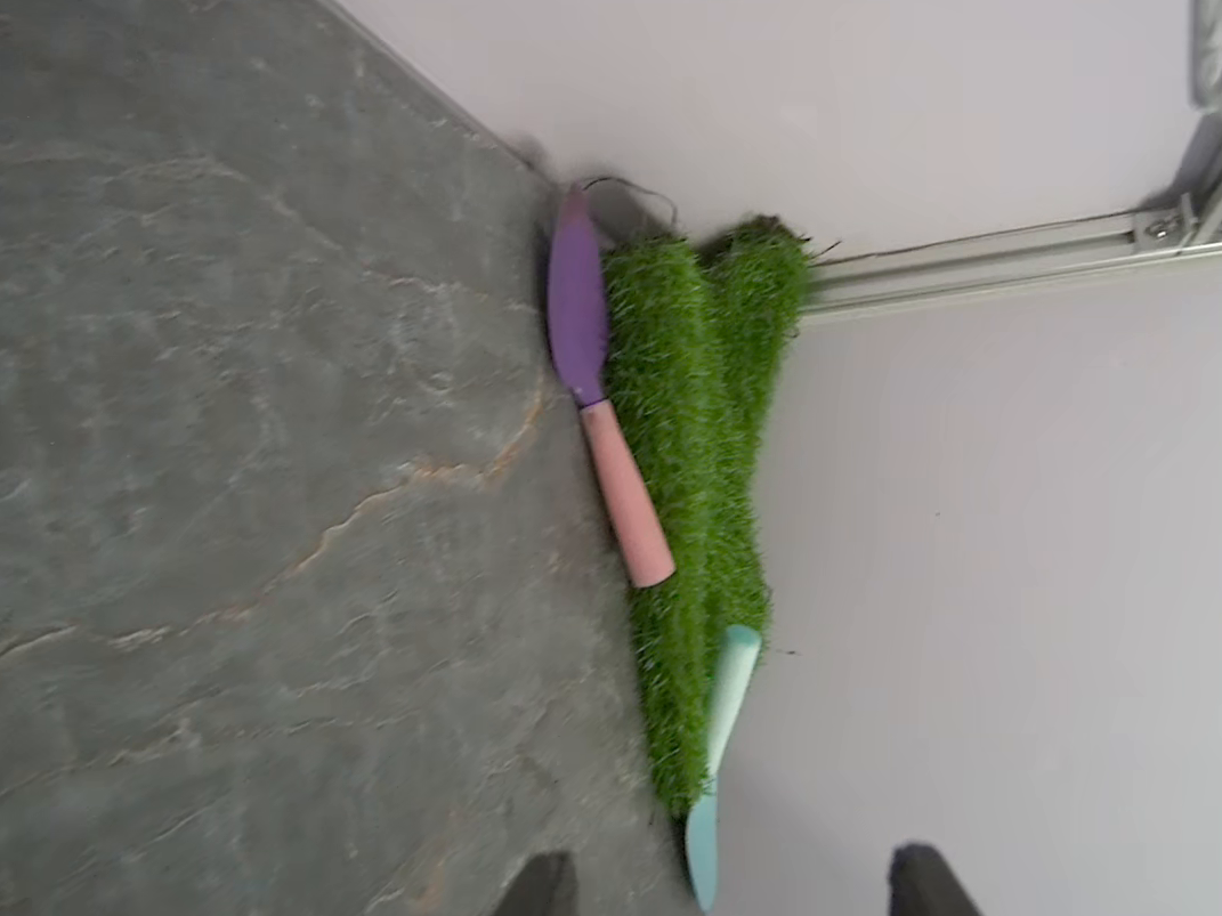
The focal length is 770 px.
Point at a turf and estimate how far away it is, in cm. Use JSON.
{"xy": [703, 309], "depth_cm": 46.6}
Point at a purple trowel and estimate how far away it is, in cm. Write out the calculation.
Location: (574, 257)
Edge pixels: (558, 213), (641, 587)
Size in the image = √((641 − 558)² + (587 − 213)²) = 383 px
Real size ≈ 19.9 cm
Depth = focal length × real size / size in the image = 770 × 19.9 / 383 = 40.0 cm
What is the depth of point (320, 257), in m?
0.265
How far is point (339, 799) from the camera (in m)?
0.255
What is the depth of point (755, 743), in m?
0.648
